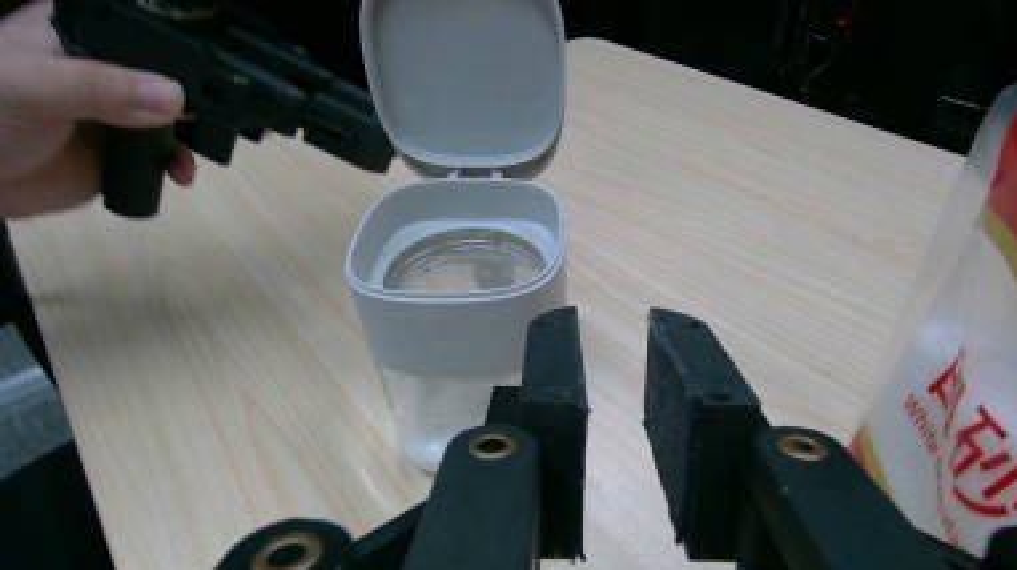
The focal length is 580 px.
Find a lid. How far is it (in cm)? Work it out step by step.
Position in the image: (464, 57)
Edges: (371, 89), (563, 89)
Apparent size = 563 - 371 = 192 px
Actual size ≈ 7.5 cm
Distance from the camera = focal length * actual size / apparent size = 580 * 7.5 / 192 = 22.7 cm
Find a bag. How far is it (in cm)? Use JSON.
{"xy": [989, 446], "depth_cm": 12.6}
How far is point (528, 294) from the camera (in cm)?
18.4
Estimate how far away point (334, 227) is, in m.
0.393
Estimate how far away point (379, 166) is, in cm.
27.3
